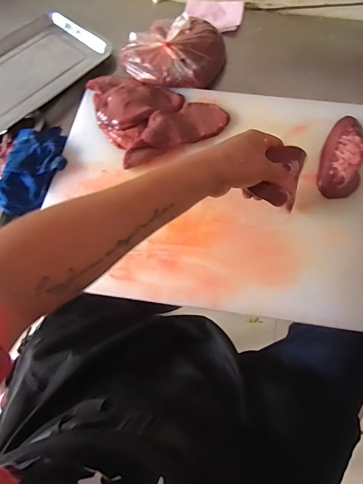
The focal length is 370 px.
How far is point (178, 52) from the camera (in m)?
0.65
